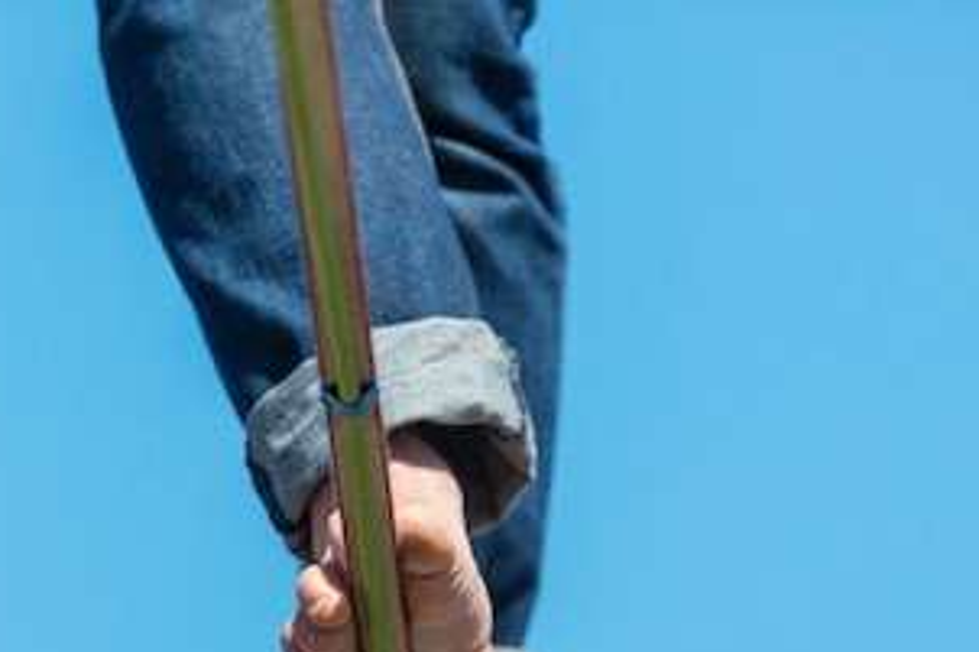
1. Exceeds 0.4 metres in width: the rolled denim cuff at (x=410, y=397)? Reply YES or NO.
NO
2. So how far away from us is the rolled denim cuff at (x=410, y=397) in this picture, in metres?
2.116 metres
